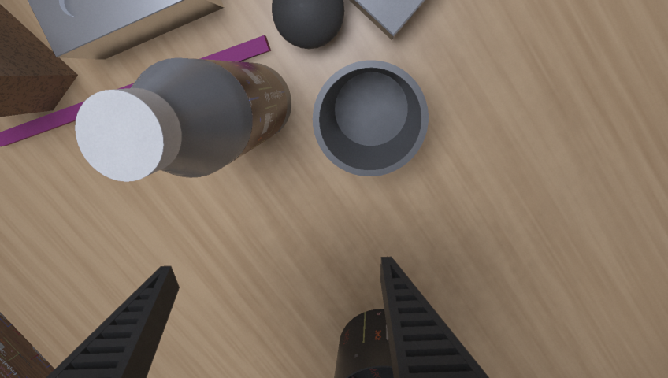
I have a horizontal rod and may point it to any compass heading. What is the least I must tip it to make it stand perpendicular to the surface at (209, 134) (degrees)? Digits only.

23

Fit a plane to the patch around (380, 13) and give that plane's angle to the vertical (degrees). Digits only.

90

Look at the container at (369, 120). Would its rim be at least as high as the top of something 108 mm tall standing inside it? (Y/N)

N.

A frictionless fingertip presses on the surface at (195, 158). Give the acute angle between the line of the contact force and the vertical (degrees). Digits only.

67

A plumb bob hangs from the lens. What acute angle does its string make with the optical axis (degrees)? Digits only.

17

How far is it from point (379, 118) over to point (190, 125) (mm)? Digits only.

146

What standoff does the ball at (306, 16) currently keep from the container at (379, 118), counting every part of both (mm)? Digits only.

20

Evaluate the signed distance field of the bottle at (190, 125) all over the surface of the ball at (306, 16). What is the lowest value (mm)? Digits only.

22

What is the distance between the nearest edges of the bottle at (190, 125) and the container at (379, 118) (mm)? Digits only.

24

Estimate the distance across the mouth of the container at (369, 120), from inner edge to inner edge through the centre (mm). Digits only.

53

